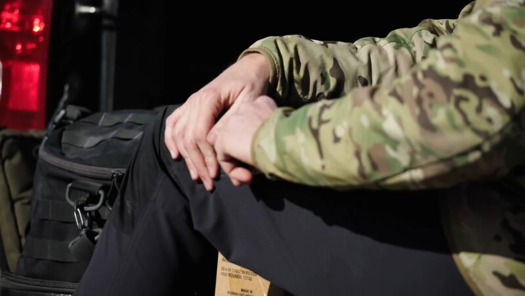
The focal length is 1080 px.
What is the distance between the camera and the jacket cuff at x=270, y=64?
I'd say 143.0 cm.
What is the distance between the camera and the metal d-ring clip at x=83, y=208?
I'd say 163.1 cm.
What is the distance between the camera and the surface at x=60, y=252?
I'd say 167.7 cm.
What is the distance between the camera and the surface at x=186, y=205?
I'd say 138.9 cm.
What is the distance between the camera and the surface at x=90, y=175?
I'd say 164.5 cm.
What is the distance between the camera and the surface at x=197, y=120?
I'd say 137.0 cm.
